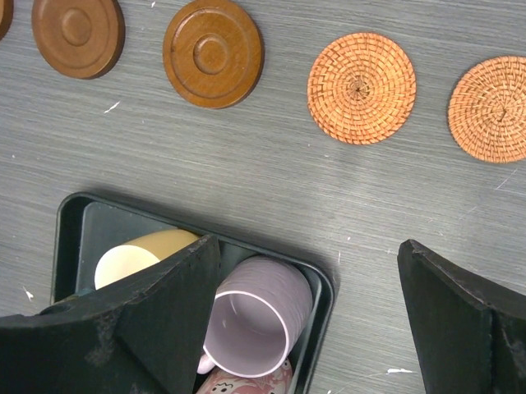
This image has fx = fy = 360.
(1) Compute the depth of the yellow mug in camera coordinates. Report lengths in inches. Tell me briefly.
Solution: It's about 12.6 inches away.
(2) Along the direction of approach, how far does the woven orange coaster @ (505, 108) lie ahead of the tips in inches? Tell me briefly.
Solution: Approx. 7.7 inches.
(3) The woven orange coaster @ (505, 108): left or right of the hand? Tell me briefly.
Solution: Easy: right.
(4) My fingers vs the yellow mug: how far apart, left to right in inches? Tell me briefly.
Solution: For the yellow mug: 6.5 inches left.
